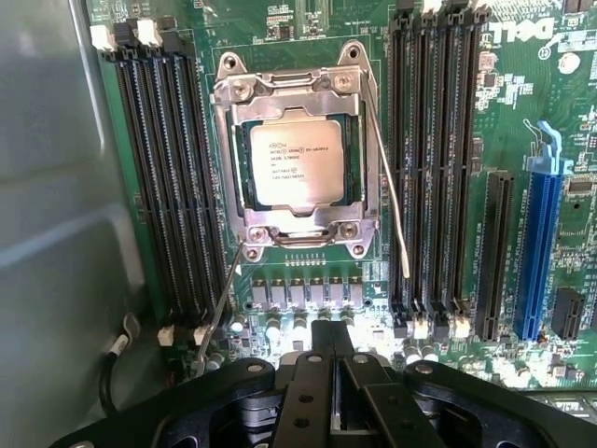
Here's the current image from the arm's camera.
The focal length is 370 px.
How far does the camera sit from the cpu cover at pixel (296, 91)? In cm, please.

16.3 cm

Which one is more in the foreground, the surface at (547, 52) or the surface at (573, 231)?

the surface at (547, 52)

Estimate how far from the lens the surface at (55, 428) is. In cm, please.

14.0 cm

distance camera the surface at (132, 413)
In cm, please.

8.2 cm

